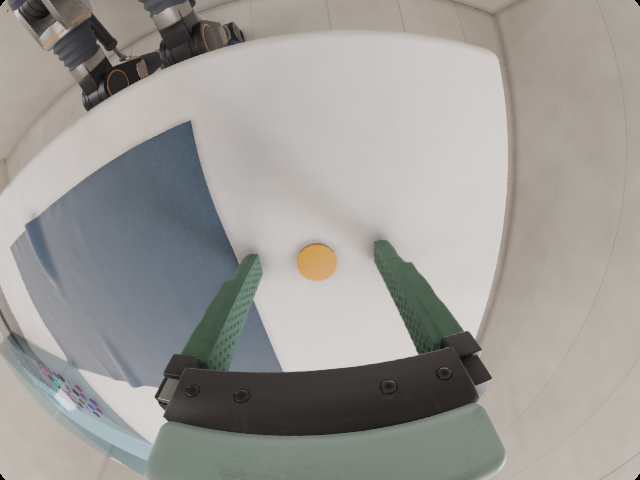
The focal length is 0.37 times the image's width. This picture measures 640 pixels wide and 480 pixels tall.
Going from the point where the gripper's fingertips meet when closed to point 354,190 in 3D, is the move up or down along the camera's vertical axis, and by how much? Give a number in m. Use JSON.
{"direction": "up", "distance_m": 0.045}

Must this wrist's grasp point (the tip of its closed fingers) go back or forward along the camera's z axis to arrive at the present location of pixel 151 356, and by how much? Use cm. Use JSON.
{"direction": "forward", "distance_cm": 4.4}

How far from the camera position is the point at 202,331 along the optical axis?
0.088 m

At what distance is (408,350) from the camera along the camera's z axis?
208 mm

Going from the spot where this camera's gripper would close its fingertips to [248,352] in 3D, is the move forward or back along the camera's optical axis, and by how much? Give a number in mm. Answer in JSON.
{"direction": "forward", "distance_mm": 34}

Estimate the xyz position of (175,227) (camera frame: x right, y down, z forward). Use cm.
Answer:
(-10.9, -0.9, 15.8)

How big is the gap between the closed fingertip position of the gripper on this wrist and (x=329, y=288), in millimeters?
28

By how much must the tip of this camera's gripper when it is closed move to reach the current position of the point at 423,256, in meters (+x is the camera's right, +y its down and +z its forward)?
(0.082, 0.000, 0.004)

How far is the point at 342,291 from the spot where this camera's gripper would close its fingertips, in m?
0.035

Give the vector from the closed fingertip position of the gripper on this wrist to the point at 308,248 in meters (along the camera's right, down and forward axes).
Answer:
(-0.006, -0.007, -0.004)

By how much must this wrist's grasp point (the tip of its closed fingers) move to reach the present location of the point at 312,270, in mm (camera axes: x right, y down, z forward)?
(-3, 9, 2)

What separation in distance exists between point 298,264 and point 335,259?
0.086ft

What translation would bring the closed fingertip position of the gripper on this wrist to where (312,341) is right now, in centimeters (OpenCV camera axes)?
(-0.4, 7.7, 3.1)

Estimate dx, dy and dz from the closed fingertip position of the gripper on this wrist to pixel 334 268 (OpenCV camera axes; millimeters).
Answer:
(13, 8, 2)

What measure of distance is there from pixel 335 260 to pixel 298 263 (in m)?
0.026

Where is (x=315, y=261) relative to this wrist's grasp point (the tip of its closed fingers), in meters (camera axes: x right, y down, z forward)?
(-0.001, 0.002, -0.001)

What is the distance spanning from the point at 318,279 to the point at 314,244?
0.089 feet

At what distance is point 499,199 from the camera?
15.6 cm

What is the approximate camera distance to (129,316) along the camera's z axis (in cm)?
19.0

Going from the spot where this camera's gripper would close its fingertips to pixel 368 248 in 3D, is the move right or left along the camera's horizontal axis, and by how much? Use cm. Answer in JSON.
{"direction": "right", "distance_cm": 3.7}
